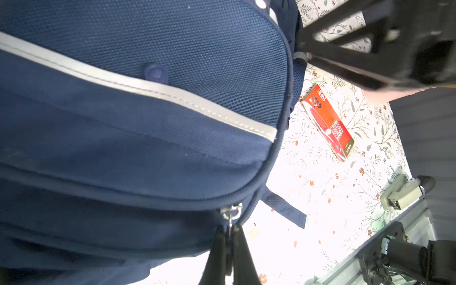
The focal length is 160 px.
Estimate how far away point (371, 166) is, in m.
0.412
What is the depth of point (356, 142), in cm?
40.1
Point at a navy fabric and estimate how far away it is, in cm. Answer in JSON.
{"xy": [119, 36], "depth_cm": 8.8}
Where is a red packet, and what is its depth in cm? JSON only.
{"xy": [320, 111], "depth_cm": 36.0}
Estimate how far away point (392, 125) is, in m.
0.499
